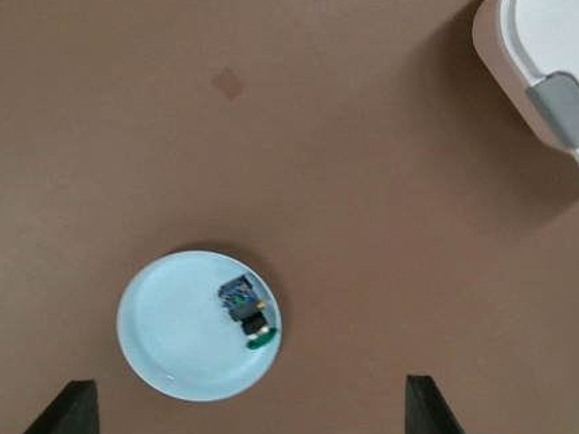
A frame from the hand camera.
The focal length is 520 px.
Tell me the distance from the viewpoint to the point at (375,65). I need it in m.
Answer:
0.551
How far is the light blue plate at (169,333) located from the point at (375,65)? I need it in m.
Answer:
0.385
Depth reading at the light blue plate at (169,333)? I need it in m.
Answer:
0.616
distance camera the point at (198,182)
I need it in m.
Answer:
0.576
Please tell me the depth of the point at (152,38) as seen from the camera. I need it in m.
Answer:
0.538
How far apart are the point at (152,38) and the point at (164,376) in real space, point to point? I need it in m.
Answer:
0.387
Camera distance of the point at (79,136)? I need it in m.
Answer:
0.559
